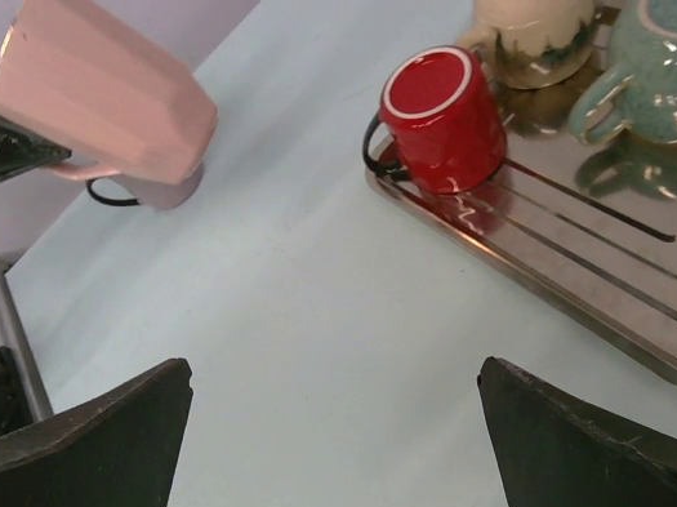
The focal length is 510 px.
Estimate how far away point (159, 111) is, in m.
0.297
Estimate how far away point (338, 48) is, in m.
0.595
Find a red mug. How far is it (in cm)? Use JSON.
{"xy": [440, 115], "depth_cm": 37.0}
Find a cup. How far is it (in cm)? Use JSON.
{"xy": [81, 80], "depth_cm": 27.2}
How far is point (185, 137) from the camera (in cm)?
31.0
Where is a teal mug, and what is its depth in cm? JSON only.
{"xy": [672, 83], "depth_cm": 31.9}
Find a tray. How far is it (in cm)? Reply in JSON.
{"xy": [623, 231], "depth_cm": 36.2}
